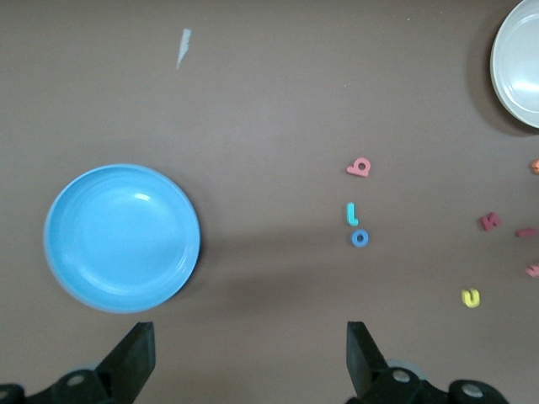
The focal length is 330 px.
**What's the depth of the blue plate at 122,241 in this frame? [centimetres]**
44.6

**Teleop here, how wide is the blue plate at 122,241 so I can set the jaws? [centimetres]**
20.0

